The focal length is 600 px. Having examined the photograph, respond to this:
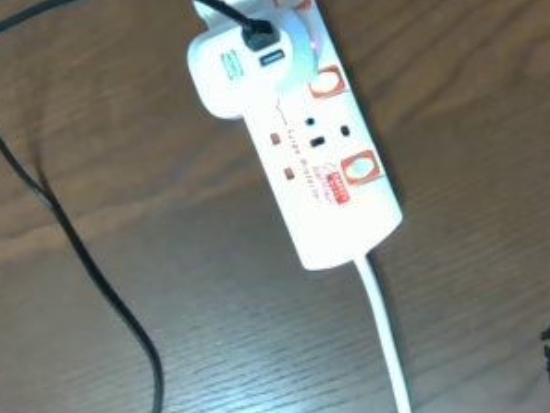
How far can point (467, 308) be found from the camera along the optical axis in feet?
1.230

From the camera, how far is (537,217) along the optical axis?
1.202ft

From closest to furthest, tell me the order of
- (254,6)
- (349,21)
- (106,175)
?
(254,6) → (349,21) → (106,175)

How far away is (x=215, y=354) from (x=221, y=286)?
0.145 feet

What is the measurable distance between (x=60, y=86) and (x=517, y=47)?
11.42 inches

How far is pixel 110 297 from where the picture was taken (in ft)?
1.300

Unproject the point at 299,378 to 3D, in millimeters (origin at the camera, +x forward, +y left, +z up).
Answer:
(389, -14, -107)

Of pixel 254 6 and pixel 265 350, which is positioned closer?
pixel 254 6

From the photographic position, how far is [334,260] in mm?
354

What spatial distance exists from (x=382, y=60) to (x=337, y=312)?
0.158 metres

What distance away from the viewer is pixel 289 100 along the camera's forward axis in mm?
347

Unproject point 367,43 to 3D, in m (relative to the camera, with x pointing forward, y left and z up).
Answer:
(0.367, -0.057, 0.100)

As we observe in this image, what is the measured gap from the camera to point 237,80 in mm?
320

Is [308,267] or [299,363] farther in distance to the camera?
[299,363]

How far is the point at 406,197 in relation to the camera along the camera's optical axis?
14.67 inches

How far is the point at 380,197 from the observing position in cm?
35.1

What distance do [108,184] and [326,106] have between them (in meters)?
0.153

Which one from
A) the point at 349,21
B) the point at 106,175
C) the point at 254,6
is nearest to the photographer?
the point at 254,6

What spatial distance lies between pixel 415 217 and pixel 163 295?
167 mm

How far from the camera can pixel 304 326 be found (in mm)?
386

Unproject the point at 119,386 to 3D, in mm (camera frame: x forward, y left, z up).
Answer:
(401, 103, -118)

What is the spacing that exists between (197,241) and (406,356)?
0.147 metres
